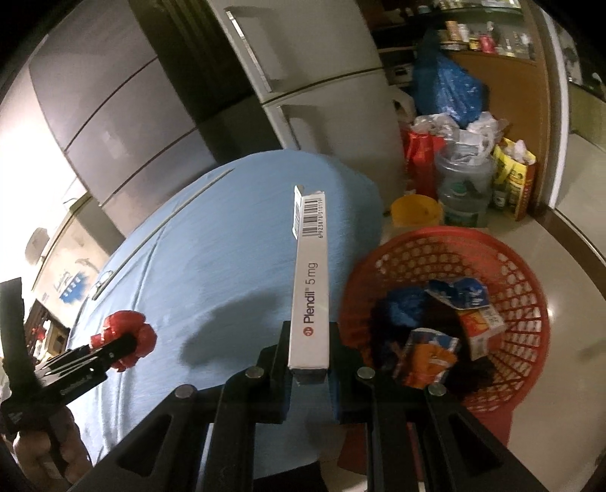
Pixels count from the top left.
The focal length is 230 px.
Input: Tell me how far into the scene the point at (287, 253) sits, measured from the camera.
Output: About 262 mm
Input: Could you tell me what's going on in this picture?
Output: A black gripper holds up a narrow medicine box in a home, with a blue-covered table, a red basket of packets and a fridge behind it.
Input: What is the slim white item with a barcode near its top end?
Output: It is a box of Plendil 5 mg medicine.
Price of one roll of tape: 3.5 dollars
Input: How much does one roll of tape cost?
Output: 3.5 dollars
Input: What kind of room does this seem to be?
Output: A home kitchen or dining area
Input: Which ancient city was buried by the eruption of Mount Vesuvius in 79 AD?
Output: Pompeii was buried by that eruption.
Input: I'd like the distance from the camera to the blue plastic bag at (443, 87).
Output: About 747 mm
